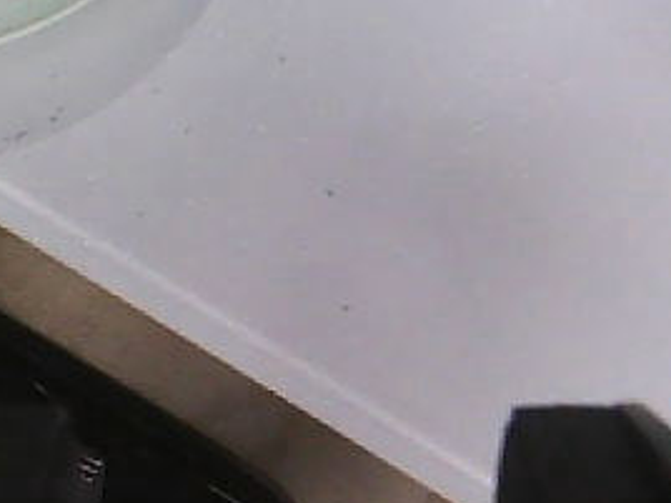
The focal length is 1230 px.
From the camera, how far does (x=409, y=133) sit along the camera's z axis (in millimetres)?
316

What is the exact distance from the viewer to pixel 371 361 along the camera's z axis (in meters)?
0.311

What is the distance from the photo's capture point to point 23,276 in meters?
1.116

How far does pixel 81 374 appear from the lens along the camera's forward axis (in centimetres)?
108.3

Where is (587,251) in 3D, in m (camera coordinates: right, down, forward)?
(0.062, 0.000, 0.313)

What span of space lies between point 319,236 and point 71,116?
2.84 inches

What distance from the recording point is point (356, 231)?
1.030 ft

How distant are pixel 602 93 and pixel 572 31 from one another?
0.70 inches

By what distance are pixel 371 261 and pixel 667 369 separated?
0.076m

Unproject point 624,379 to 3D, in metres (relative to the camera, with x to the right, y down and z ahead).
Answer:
(0.070, 0.031, 0.310)

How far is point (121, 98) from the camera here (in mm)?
317

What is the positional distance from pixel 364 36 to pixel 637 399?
11.3cm

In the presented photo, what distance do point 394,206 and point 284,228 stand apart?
2.9 centimetres

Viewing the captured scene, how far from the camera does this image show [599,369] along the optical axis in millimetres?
310

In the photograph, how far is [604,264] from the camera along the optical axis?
0.312m

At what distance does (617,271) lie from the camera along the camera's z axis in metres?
0.312

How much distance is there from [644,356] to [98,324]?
0.853 metres

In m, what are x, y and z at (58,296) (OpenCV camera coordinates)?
(-0.252, 0.041, 1.114)
